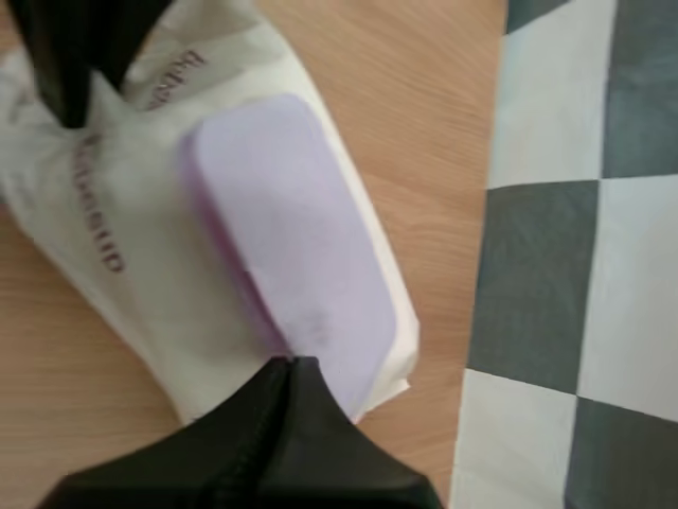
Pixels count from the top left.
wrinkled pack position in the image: column 128, row 286
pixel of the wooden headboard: Wooden headboard not found.
